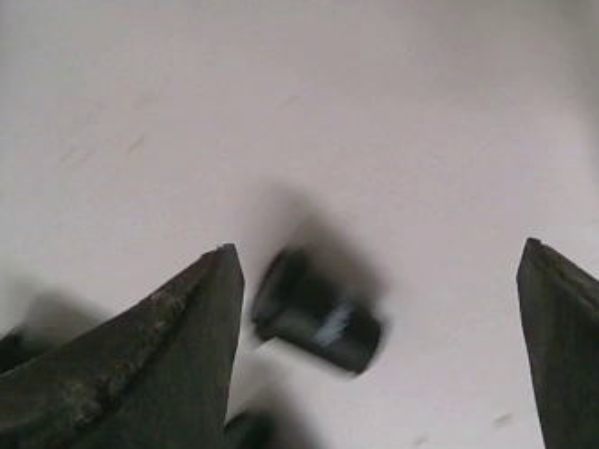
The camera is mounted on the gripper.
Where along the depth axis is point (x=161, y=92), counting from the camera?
25.6 cm
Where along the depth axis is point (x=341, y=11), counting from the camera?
24.4 cm
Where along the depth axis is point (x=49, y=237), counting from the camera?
27.0 cm
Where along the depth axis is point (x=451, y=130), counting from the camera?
24.7 cm
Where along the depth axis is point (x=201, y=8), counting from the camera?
24.9 cm
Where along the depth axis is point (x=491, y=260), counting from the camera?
25.3 cm
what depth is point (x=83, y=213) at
26.7 cm
